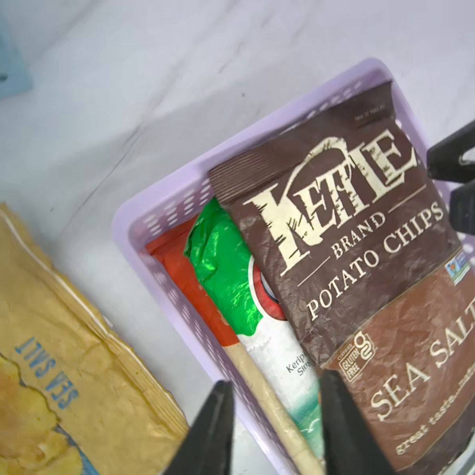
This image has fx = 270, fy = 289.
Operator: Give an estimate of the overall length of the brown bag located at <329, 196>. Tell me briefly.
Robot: I'd put the brown bag located at <329, 196> at 27.1 centimeters.
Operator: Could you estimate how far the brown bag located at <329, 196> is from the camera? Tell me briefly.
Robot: The depth is 19.2 centimeters.
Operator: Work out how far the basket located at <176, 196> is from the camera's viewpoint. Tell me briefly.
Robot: It's 16.7 centimeters away.
